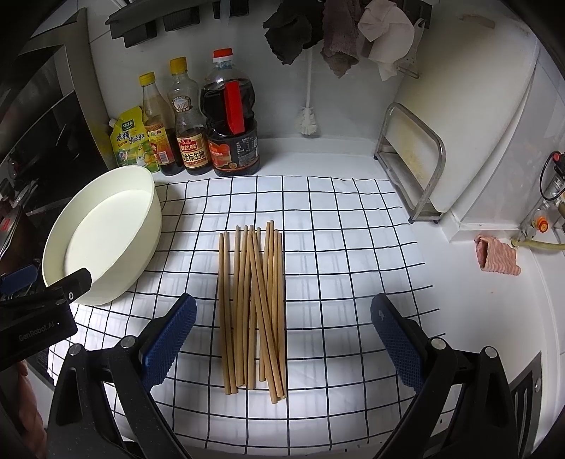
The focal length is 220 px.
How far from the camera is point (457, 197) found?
0.843ft

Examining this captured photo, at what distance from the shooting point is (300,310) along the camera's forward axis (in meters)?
0.273

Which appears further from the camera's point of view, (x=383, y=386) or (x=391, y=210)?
(x=391, y=210)

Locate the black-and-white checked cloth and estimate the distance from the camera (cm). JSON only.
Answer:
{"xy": [335, 226], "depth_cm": 35.0}

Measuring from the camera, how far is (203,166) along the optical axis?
425 mm

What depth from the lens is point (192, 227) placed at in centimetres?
35.0

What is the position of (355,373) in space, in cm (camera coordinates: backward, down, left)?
(-22.1, 16.2, -8.8)

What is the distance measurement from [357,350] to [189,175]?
1.518 feet

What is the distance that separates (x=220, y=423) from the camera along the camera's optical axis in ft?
0.594

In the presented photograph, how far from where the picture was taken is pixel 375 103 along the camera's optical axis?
0.383m

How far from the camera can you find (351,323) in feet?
0.857

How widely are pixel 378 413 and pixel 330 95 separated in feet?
1.815

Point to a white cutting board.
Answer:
(473, 117)

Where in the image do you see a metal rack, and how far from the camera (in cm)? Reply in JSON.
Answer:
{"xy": [413, 162], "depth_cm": 34.1}

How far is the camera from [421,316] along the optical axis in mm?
250

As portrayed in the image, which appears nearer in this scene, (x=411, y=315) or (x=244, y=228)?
(x=411, y=315)

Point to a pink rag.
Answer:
(496, 255)

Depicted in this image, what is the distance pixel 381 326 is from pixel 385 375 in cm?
19.3

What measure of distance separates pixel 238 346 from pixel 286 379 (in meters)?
0.071

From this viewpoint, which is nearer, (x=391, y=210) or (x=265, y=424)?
(x=265, y=424)

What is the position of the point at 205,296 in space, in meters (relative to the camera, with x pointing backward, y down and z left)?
(-0.280, 0.076, 0.108)
